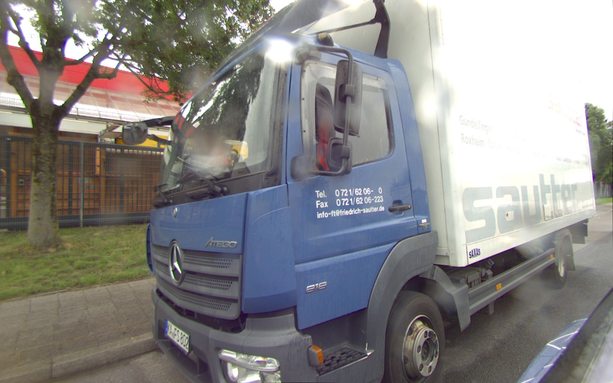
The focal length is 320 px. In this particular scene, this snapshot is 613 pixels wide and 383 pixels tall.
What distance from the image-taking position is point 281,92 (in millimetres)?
1773

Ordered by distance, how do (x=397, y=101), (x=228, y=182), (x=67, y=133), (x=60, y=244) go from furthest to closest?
1. (x=67, y=133)
2. (x=60, y=244)
3. (x=397, y=101)
4. (x=228, y=182)

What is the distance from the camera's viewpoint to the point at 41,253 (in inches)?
241

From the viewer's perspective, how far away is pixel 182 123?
3.23 m

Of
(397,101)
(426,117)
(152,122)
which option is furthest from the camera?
(152,122)

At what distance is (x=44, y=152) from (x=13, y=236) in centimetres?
293

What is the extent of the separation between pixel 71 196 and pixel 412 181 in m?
10.6

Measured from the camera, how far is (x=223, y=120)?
12.0 ft

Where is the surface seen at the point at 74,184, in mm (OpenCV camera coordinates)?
(-7014, -106, 9735)

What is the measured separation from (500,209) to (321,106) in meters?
2.02

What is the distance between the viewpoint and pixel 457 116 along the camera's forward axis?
264 centimetres

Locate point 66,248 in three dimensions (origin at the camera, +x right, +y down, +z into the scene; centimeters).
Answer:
(-485, 120, 651)

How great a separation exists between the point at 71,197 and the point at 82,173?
0.85m

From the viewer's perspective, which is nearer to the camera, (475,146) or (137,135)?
(475,146)

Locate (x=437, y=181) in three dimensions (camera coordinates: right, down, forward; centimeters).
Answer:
(114, -5, 267)

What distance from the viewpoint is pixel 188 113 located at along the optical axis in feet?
9.24

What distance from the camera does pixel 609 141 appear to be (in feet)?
106

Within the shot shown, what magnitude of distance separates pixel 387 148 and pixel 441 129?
584 millimetres

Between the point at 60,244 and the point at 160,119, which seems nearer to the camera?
the point at 160,119

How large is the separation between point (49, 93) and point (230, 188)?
6523 millimetres

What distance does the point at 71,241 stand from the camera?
7016 millimetres

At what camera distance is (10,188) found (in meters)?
8.27

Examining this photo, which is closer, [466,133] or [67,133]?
[466,133]
